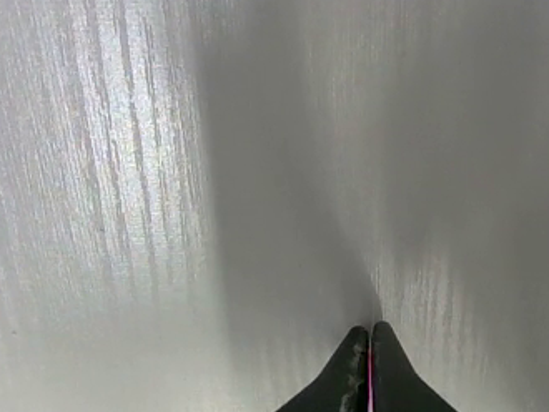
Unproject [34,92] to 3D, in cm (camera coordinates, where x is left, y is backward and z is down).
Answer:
(4.1, -12.1, -1.9)

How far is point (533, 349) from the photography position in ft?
0.483

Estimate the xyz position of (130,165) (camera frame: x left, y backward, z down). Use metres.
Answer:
(0.026, -0.127, -0.007)

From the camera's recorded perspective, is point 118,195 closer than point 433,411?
No

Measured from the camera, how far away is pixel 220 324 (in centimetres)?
14.2

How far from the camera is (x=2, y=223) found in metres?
0.132

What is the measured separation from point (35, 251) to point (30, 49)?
0.039 m

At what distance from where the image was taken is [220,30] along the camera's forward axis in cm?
11.7

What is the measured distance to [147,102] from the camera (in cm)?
12.2

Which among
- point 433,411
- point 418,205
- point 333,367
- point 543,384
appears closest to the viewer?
point 433,411

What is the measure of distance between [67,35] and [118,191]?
29 millimetres

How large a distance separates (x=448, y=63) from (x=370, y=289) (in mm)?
50

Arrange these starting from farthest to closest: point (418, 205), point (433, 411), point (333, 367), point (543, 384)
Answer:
point (543, 384)
point (418, 205)
point (333, 367)
point (433, 411)

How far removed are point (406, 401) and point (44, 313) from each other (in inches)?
3.21

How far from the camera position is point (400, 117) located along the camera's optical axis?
0.406ft

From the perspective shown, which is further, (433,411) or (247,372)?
(247,372)

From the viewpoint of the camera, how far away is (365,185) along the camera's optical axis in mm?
129

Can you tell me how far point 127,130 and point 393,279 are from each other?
0.201 ft

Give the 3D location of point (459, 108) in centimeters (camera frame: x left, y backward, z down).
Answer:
(-3.6, -12.3, -1.9)

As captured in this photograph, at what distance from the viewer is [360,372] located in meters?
0.110

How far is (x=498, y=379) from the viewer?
151 millimetres

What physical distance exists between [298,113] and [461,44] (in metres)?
0.033
